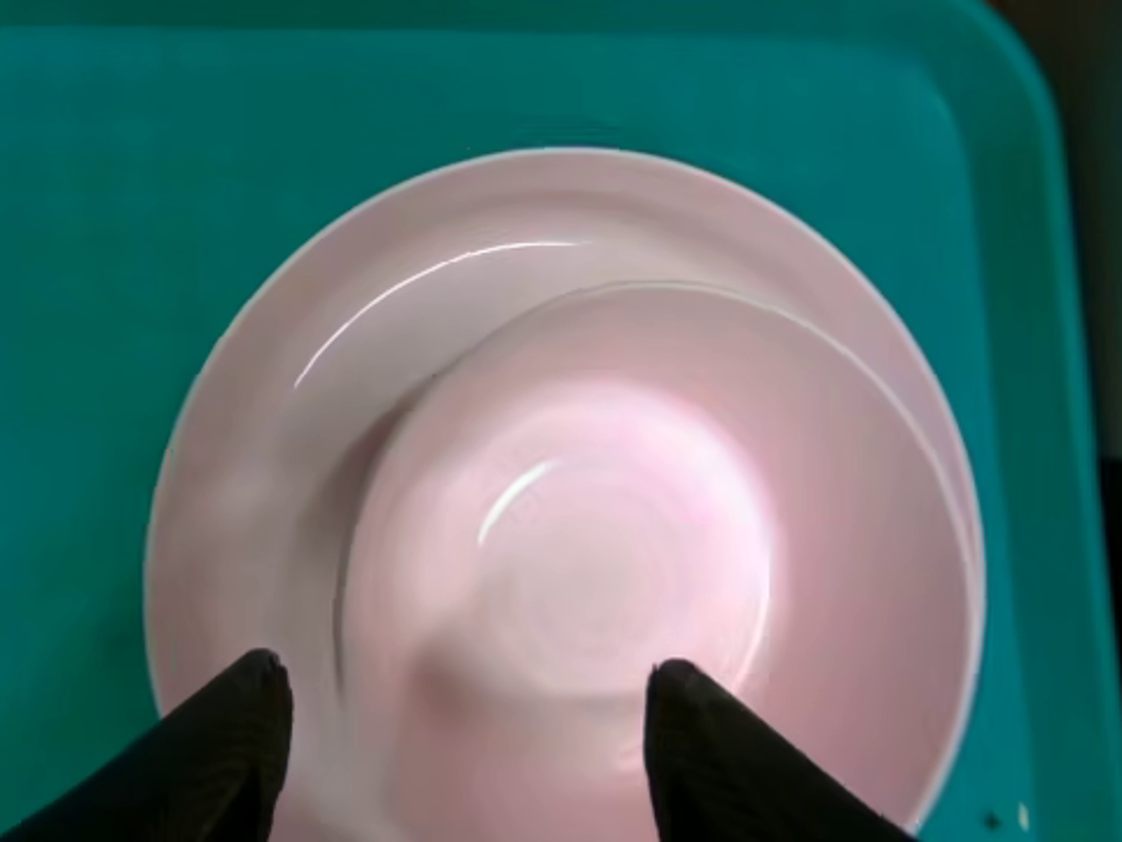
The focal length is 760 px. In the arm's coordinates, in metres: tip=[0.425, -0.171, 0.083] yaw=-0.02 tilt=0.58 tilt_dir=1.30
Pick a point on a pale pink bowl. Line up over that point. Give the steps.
Pale pink bowl: pixel (660, 494)
Going straight down, the gripper lands at: (408, 604)
Error right in the picture ~ 0.061 m
Error up in the picture ~ 0.025 m
Picture right, in the arm's axes = (cos(yaw), sin(yaw)) = (cos(-0.02), sin(-0.02)) = (1.000, -0.020)
Picture up, in the arm's axes = (-sin(yaw), cos(yaw)) = (0.020, 1.000)
Move = error right * picture right + error up * picture up = 0.061 * (1.000, -0.020) + 0.025 * (0.020, 1.000) = (0.061, 0.024) m
New position = tip + move = (0.425, -0.171) + (0.061, 0.024) = (0.486, -0.147) m
Distance to move = sqrt(0.061**2 + 0.024**2) = 0.066 m
Already lined up (within 0.02 m)? 0.066 >= 0.02, so no
